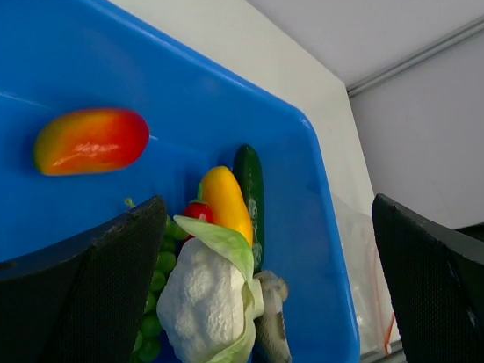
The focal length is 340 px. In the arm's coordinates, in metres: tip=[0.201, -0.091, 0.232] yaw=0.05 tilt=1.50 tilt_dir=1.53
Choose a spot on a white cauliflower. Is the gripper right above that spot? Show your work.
White cauliflower: pixel (201, 300)
Going straight down, the gripper lands at: (61, 276)
Offset right in the image ≈ 0.066 m
Offset up in the image ≈ -0.020 m
Image right, in the arm's axes = (cos(yaw), sin(yaw)) = (cos(0.05), sin(0.05)) = (0.999, 0.050)
Image up, in the arm's axes = (-sin(yaw), cos(yaw)) = (-0.050, 0.999)
Move = offset right · image right + offset up · image up = 0.066 · (0.999, 0.050) + (-0.020) · (-0.050, 0.999) = (0.067, -0.017) m
Goal = tip + move = (0.201, -0.091) + (0.067, -0.017) = (0.268, -0.108) m
Distance to move = √(0.067² + (-0.017)²) = 0.069 m
Lined up (within 0.02 m)? 0.069 ≥ 0.02, so no
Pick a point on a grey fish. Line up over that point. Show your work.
Grey fish: pixel (271, 333)
Going straight down, the gripper lands at: (61, 276)
Offset right in the image ≈ 0.136 m
Offset up in the image ≈ -0.038 m
Image right, in the arm's axes = (cos(yaw), sin(yaw)) = (cos(0.05), sin(0.05)) = (0.999, 0.050)
Image up, in the arm's axes = (-sin(yaw), cos(yaw)) = (-0.050, 0.999)
Move = offset right · image right + offset up · image up = 0.136 · (0.999, 0.050) + (-0.038) · (-0.050, 0.999) = (0.138, -0.031) m
Goal = tip + move = (0.201, -0.091) + (0.138, -0.031) = (0.339, -0.122) m
Distance to move = √(0.138² + (-0.031)²) = 0.141 m
Already lined up (within 0.02 m)? 0.141 ≥ 0.02, so no
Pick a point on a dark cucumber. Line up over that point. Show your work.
Dark cucumber: pixel (248, 172)
Going straight down, the gripper lands at: (61, 276)
Offset right in the image ≈ 0.167 m
Offset up in the image ≈ 0.154 m
Image right, in the arm's axes = (cos(yaw), sin(yaw)) = (cos(0.05), sin(0.05)) = (0.999, 0.050)
Image up, in the arm's axes = (-sin(yaw), cos(yaw)) = (-0.050, 0.999)
Move = offset right · image right + offset up · image up = 0.167 · (0.999, 0.050) + 0.154 · (-0.050, 0.999) = (0.159, 0.162) m
Goal = tip + move = (0.201, -0.091) + (0.159, 0.162) = (0.360, 0.071) m
Distance to move = √(0.159² + 0.162²) = 0.227 m
Already lined up (within 0.02 m)? 0.227 ≥ 0.02, so no
